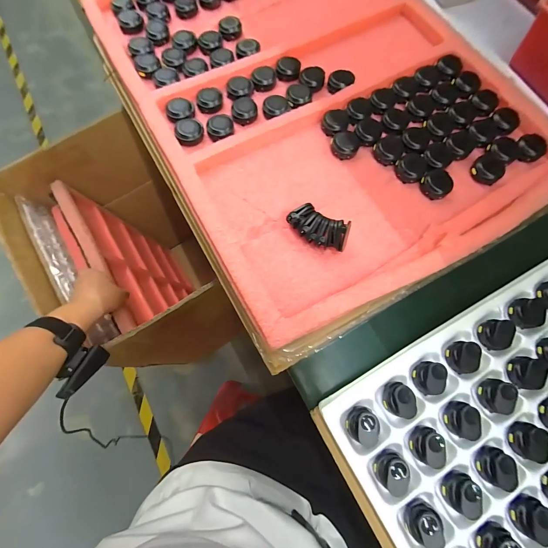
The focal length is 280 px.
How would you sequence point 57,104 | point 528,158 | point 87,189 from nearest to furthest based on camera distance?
point 528,158
point 87,189
point 57,104

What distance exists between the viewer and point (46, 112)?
48.89 inches

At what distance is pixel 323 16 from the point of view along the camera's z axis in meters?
0.36

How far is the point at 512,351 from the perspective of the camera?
0.938ft

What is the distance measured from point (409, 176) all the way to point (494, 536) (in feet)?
1.09

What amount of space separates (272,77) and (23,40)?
1917mm

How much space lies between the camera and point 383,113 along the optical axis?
31.5 cm

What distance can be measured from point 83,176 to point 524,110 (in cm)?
77.2

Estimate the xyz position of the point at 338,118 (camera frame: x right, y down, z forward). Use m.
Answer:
(0.072, -0.174, 0.312)

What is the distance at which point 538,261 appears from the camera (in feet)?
1.04

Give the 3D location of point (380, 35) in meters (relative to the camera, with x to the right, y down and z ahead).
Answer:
(0.130, -0.293, 0.344)

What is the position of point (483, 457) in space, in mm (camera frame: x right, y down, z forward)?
(194, 169, 259)

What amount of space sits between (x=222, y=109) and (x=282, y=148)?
0.09 meters

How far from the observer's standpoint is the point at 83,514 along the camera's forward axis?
85.2 cm

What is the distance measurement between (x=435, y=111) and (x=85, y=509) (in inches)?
51.07

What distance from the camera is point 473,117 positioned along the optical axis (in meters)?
0.31

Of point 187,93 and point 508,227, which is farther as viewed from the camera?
point 187,93

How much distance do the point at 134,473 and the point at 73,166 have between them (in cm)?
93.0

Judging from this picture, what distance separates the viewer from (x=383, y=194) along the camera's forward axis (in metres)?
0.29

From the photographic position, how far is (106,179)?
0.66m

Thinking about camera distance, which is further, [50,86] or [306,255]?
[50,86]

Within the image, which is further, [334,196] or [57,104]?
[57,104]

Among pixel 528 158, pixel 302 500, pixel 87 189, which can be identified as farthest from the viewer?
pixel 87 189
